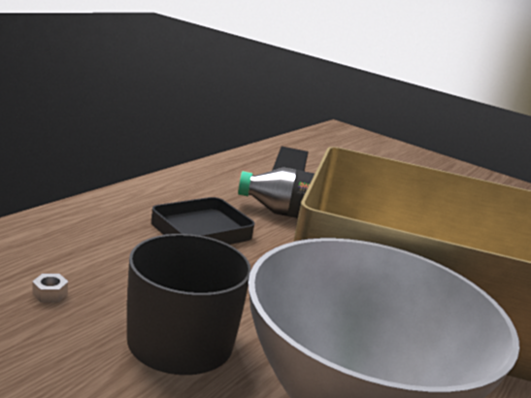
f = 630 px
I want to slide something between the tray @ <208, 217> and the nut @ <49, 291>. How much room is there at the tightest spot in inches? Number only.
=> 5.6
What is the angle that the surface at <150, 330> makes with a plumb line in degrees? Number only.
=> 3
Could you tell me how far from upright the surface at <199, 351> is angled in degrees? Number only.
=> 4
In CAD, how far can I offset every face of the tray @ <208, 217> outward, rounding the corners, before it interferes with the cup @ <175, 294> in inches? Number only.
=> 4.4
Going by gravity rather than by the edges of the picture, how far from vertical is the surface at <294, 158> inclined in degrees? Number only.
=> 90
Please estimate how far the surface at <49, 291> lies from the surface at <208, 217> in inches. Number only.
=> 9.7
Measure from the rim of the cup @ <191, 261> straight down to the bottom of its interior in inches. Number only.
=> 2.8
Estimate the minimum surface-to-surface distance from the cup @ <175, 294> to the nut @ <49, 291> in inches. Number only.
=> 2.7
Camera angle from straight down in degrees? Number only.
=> 68
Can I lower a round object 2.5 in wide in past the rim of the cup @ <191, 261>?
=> Yes
